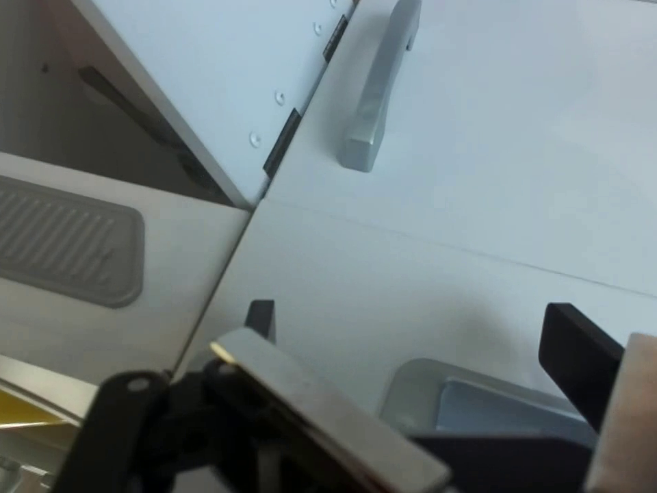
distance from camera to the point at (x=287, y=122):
24.6cm
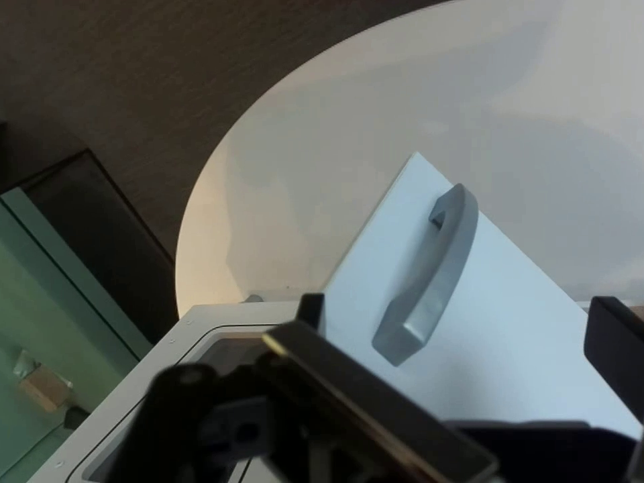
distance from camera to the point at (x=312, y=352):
10.8cm
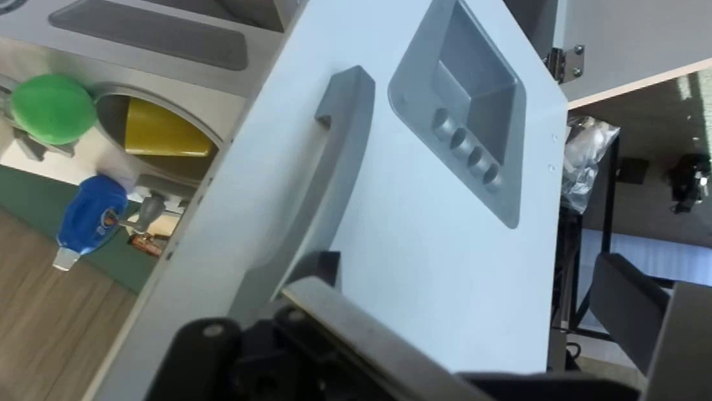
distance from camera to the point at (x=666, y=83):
159.7cm
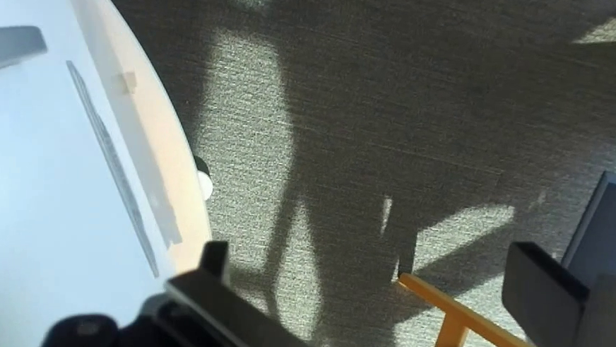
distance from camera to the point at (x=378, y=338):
145.1cm
